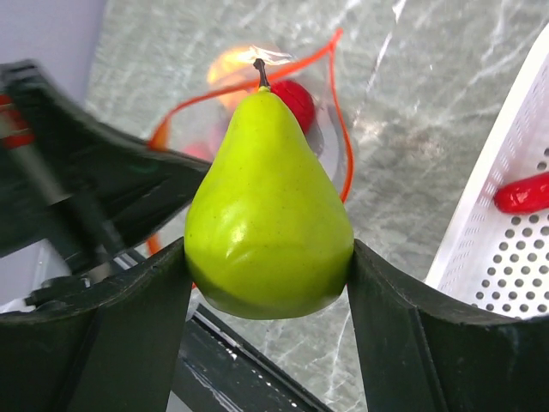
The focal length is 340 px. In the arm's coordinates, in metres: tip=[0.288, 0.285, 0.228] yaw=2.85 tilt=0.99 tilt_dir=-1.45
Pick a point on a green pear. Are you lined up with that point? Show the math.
Green pear: at (269, 238)
Going straight down, the gripper lands at: (392, 221)
Offset right in the picture ≈ 0.024 m (measured parallel to the ground, though from here the point appears left of the landing spot)
Offset up in the picture ≈ 0.008 m (measured parallel to the ground, though from here the point appears below the landing spot)
Picture right, in the arm's axes = (cos(yaw), sin(yaw)) = (cos(2.85), sin(2.85)) = (-0.958, 0.287)
Picture up, in the arm's axes = (-sin(yaw), cos(yaw)) = (-0.287, -0.958)
Move = offset right × picture right + offset up × picture up = 0.024 × (-0.958, 0.287) + 0.008 × (-0.287, -0.958) = (-0.025, -0.001) m
Target = tip + move = (0.288, 0.285) + (-0.025, -0.001) = (0.263, 0.284) m
Length of the move = √((-0.025)² + (-0.001)²) = 0.025 m
Lined up (within 0.02 m)? 0.025 ≥ 0.02, so no
